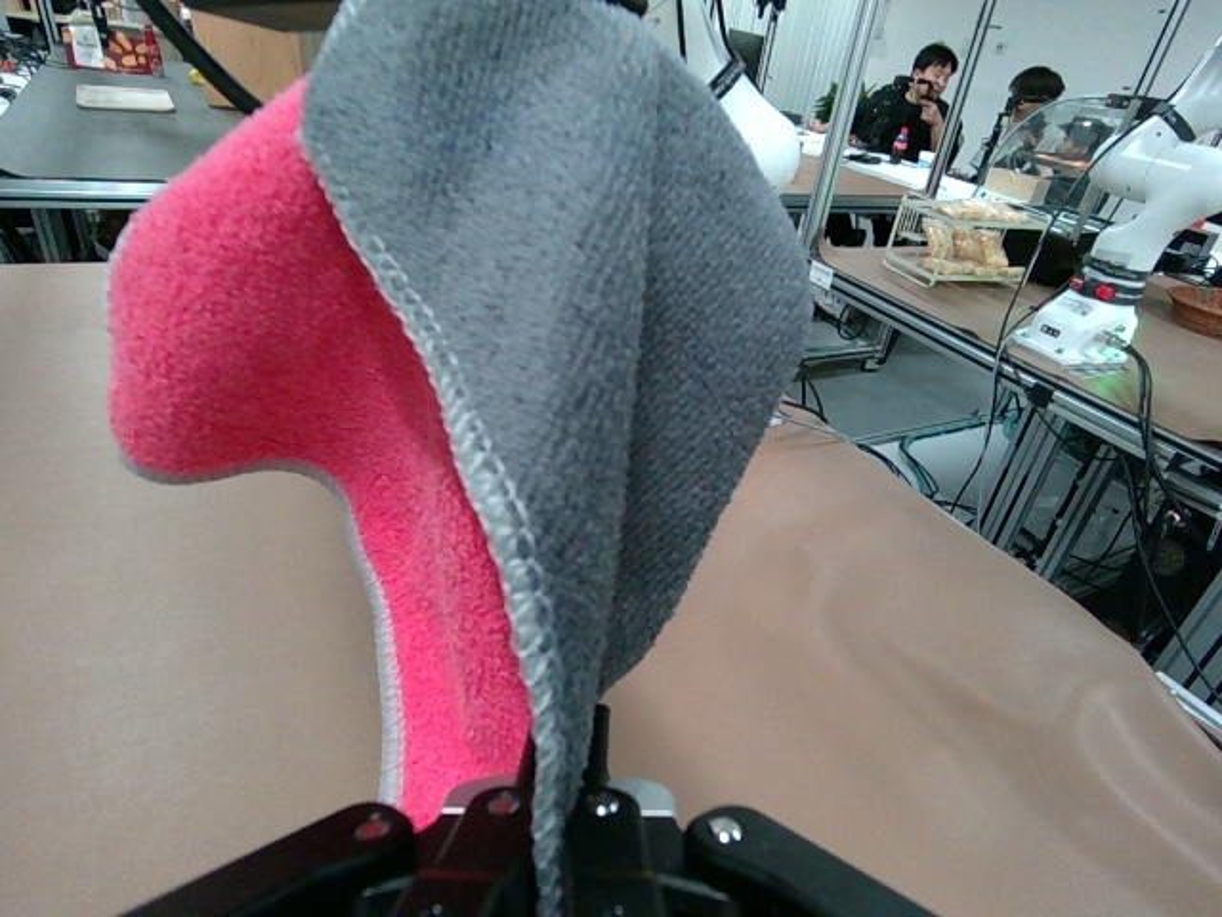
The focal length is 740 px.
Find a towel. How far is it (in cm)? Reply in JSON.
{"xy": [516, 383], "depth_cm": 11.7}
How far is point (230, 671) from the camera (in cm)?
55.0
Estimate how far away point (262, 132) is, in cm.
13.6
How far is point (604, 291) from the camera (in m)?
0.12
